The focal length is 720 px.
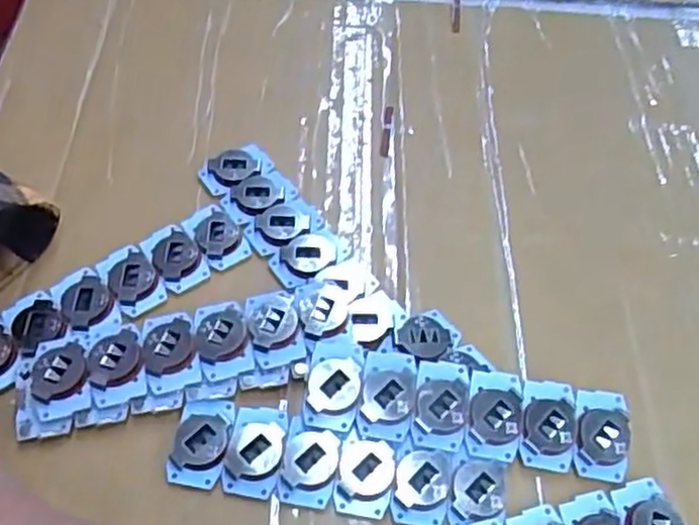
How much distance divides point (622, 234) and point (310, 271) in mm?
130

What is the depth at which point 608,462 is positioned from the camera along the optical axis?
0.771 feet

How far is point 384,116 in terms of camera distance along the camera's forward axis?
1.072 ft

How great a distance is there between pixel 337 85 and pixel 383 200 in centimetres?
7.4

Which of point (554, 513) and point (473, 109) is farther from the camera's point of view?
point (473, 109)

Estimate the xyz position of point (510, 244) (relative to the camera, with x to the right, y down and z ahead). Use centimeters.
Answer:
(6.5, -0.7, 29.2)

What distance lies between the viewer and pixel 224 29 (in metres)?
0.36

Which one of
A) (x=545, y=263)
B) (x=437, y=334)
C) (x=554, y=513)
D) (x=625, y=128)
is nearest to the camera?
(x=554, y=513)

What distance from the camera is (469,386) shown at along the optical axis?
0.24 metres

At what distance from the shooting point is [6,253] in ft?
0.90

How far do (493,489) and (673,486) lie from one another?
62mm

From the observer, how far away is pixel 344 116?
330 millimetres

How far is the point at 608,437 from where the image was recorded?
0.24m

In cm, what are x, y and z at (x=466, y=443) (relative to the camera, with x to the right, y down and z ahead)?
(3.8, 5.9, 23.6)

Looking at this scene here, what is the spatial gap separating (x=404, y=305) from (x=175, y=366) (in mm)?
87

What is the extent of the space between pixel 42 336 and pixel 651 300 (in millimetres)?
226

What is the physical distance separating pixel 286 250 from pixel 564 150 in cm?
13.6

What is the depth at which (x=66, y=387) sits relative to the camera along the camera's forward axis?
23.7cm

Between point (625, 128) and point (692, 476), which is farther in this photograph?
point (625, 128)

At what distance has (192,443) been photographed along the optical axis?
23.2 cm

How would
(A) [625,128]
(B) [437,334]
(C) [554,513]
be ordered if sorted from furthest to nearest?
(A) [625,128] > (B) [437,334] > (C) [554,513]

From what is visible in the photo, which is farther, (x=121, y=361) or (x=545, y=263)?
(x=545, y=263)

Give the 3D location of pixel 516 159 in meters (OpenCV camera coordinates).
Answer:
(0.074, -0.046, 0.317)
